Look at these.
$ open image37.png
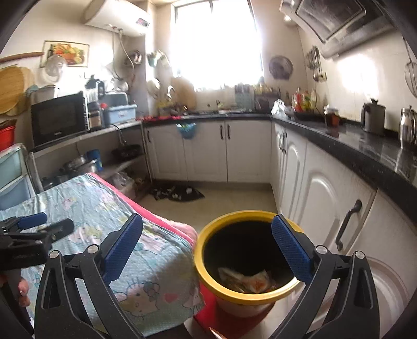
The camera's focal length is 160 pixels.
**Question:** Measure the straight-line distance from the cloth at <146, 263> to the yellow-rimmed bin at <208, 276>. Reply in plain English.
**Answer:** Close to 0.120m.

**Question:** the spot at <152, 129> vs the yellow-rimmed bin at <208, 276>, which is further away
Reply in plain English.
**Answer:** The spot at <152, 129>, it's more distant.

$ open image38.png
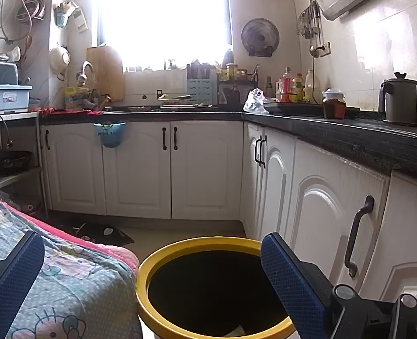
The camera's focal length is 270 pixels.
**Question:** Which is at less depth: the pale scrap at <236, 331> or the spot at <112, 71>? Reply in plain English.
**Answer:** The pale scrap at <236, 331> is nearer.

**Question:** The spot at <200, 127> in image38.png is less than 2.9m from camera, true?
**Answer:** Yes.

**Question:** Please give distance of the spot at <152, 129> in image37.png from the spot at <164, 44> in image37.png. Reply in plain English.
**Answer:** About 1.322m, straight-line.

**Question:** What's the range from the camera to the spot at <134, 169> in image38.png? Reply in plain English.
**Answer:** It's about 1.533m away.

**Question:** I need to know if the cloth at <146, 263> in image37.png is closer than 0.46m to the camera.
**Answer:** Yes.

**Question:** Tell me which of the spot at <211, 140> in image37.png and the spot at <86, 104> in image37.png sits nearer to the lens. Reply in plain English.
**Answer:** Looks like the spot at <86, 104> in image37.png.

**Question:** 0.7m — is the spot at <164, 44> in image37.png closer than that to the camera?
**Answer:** No.

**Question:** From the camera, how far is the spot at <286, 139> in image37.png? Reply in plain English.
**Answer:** 0.844m from the camera.

